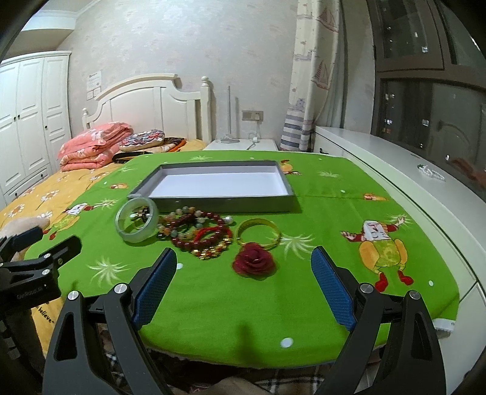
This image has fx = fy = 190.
Which one is deeper in the image, the red fabric rose located at x=252, y=261 or the green cartoon-print cloth?

The red fabric rose.

Width across the red fabric rose located at x=252, y=261, please. (in centimetres) No need to be exact.

4 cm.

Could you tell me how far apart the red fabric rose located at x=252, y=261 and the green cartoon-print cloth located at x=218, y=316 really are, in centimetres? No need to be exact.

7 cm.

